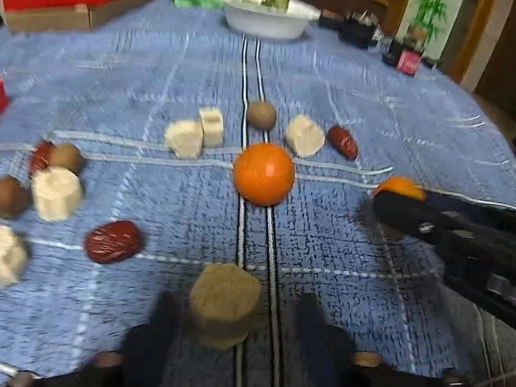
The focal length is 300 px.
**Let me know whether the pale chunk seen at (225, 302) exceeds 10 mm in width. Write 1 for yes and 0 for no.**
1

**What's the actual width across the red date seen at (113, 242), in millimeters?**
19 mm

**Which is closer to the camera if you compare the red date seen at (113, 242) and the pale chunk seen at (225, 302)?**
That's the pale chunk.

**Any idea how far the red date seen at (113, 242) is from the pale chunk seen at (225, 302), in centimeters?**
Somewhere around 6.0 cm.

